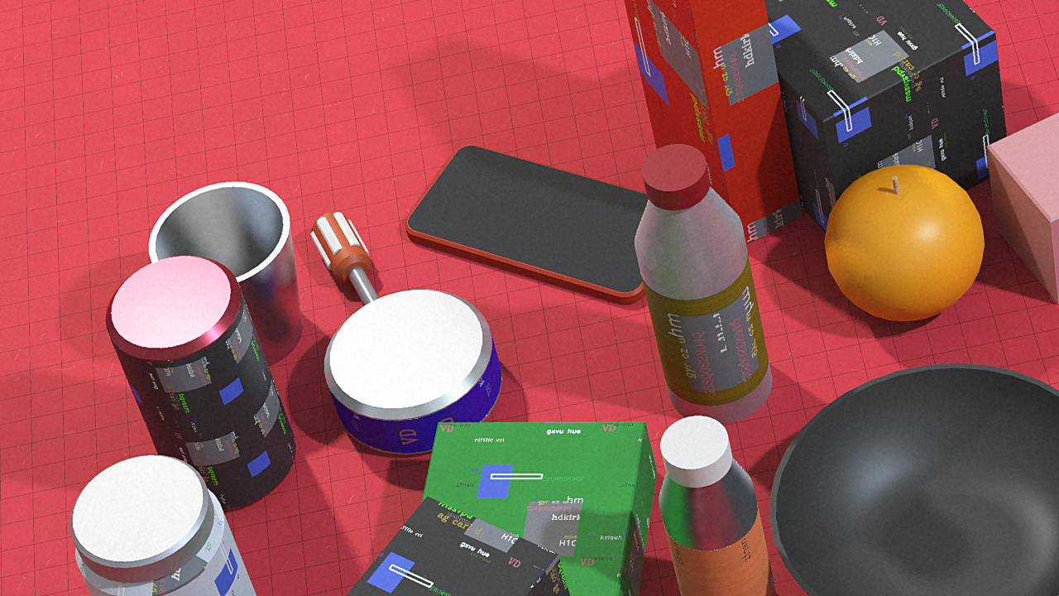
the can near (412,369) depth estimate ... 1.7m
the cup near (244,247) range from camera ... 1.7m
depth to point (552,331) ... 1.7m
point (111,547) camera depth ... 1.5m
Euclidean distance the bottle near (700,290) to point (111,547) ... 0.3m
